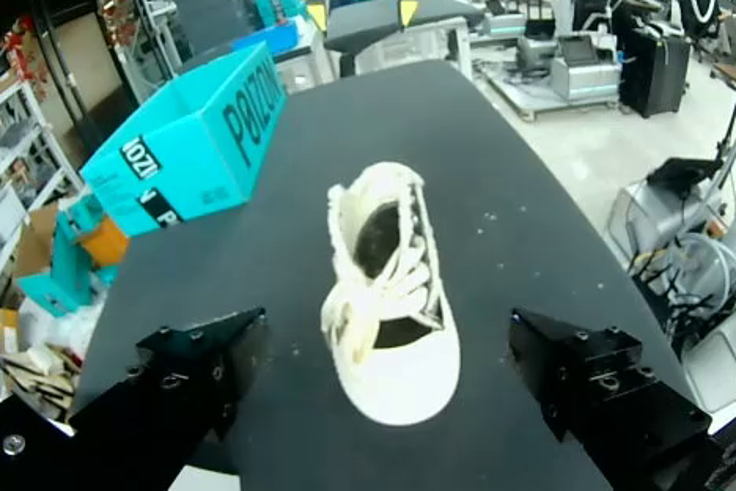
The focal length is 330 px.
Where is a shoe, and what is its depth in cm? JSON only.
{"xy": [384, 302], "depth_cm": 21.2}
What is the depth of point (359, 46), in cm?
127.6
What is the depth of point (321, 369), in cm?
25.7
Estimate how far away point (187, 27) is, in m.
1.416
